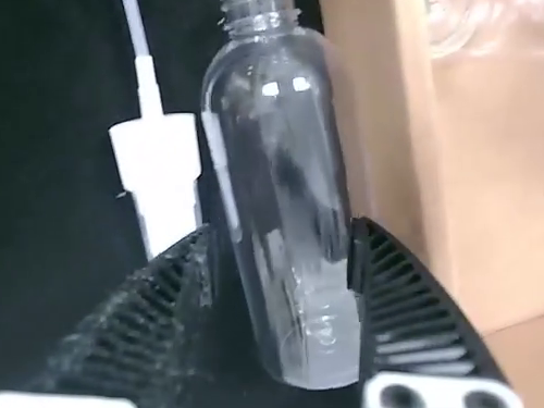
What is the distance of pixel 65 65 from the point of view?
137 mm

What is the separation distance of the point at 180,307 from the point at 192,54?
0.076 m

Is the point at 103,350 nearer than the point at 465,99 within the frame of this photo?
Yes

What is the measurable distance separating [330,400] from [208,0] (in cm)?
14.7

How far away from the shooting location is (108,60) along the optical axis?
0.139 metres

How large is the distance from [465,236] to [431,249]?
0.240 feet

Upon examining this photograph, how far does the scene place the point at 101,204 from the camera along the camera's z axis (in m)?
0.150

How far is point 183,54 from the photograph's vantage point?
0.142 m

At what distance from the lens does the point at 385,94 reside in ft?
0.380

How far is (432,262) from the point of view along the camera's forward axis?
118mm

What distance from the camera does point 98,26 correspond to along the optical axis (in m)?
0.136

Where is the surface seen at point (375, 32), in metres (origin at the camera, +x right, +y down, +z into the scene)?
(0.024, -0.040, 0.113)

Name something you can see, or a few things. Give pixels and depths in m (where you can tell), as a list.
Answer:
- cardboard box (468, 195): 0.178 m
- uncapped clear bottle (272, 150)

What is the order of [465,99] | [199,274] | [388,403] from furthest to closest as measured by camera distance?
[465,99]
[199,274]
[388,403]

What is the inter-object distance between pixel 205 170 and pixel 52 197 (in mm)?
46

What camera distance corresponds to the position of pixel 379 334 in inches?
3.68

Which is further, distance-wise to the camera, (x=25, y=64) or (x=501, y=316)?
(x=501, y=316)

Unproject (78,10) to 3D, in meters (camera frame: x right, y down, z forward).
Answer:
(-0.053, -0.054, 0.134)
